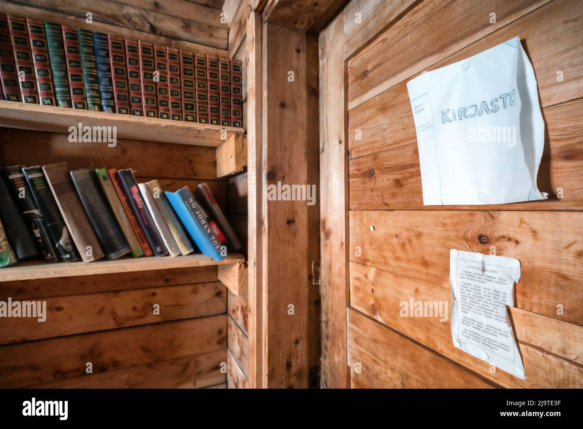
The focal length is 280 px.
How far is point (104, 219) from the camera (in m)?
0.881
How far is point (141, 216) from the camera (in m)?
0.941
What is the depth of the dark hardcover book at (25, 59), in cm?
80.5
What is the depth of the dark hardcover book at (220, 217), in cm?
103.5
